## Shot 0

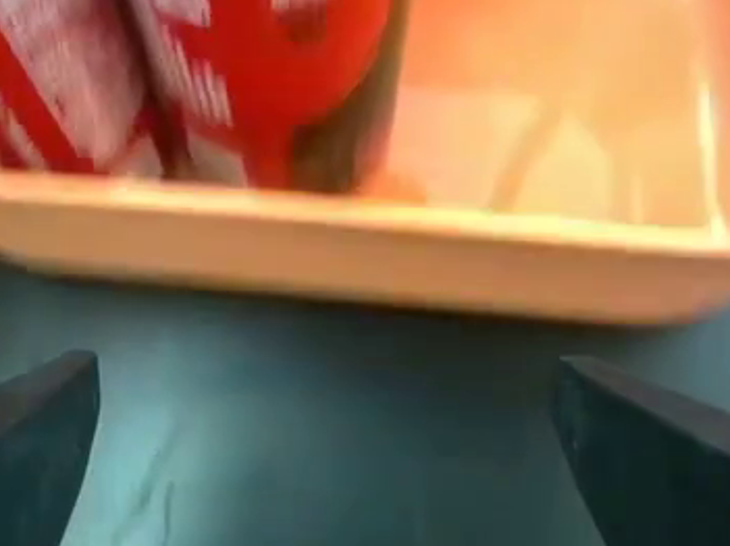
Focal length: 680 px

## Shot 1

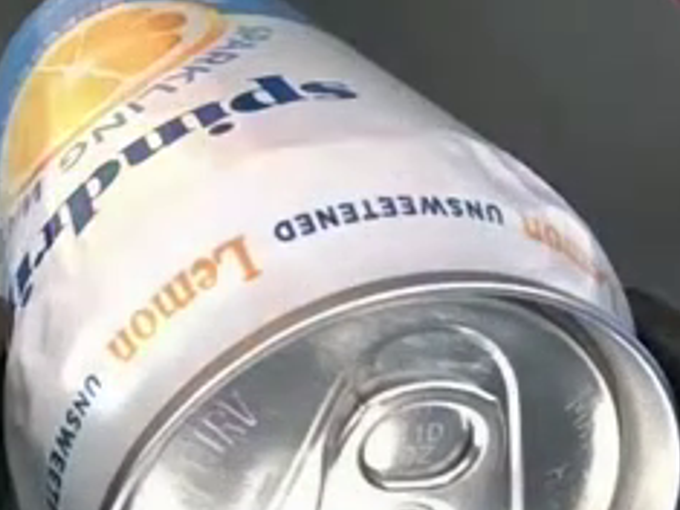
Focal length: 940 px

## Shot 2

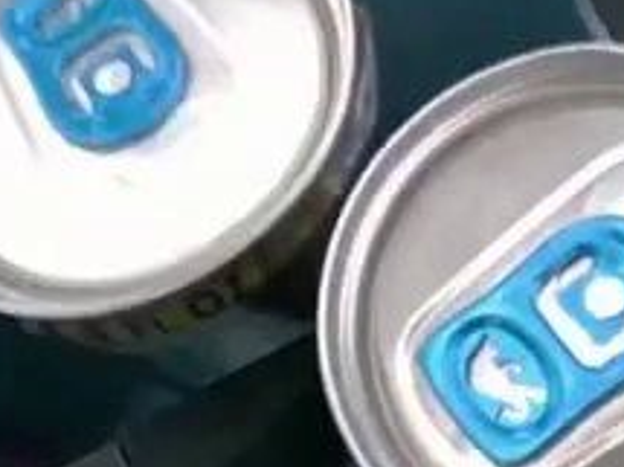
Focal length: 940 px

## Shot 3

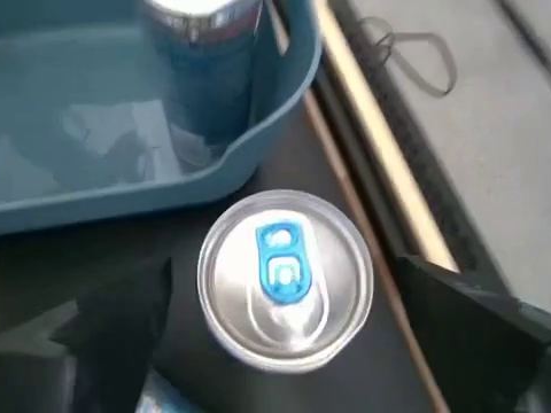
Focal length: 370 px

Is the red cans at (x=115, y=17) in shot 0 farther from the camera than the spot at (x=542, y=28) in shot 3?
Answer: nope
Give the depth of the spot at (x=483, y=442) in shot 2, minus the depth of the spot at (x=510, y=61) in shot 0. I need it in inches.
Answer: -5.7 inches
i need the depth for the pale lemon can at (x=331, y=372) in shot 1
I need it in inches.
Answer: about 3.2 inches
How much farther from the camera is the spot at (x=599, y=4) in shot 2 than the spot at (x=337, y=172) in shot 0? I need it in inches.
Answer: 2.7 inches
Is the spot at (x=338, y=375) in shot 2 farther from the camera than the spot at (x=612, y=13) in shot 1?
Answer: nope
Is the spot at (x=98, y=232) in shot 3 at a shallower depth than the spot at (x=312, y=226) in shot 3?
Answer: nope
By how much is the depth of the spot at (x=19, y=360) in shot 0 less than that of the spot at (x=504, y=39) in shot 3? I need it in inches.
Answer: 51.4 inches
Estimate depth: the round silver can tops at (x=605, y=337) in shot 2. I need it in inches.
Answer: about 3.1 inches
